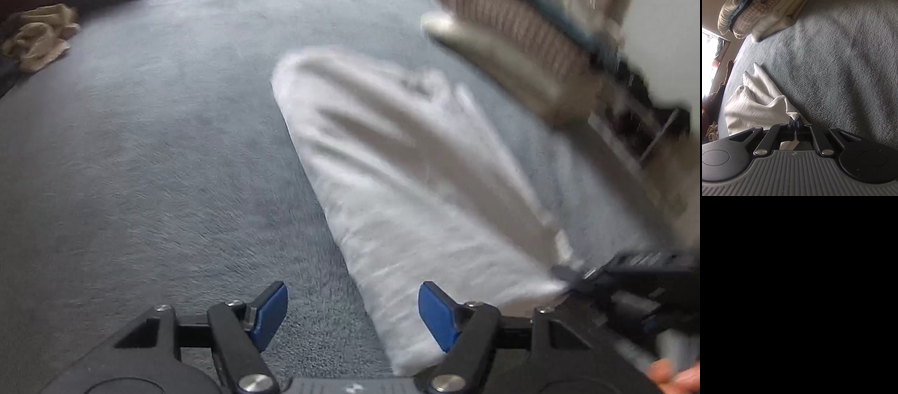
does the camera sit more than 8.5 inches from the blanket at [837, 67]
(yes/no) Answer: No
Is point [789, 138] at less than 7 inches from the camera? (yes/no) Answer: Yes
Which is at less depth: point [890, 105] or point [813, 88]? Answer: Point [890, 105]
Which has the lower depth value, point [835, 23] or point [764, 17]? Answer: Point [835, 23]
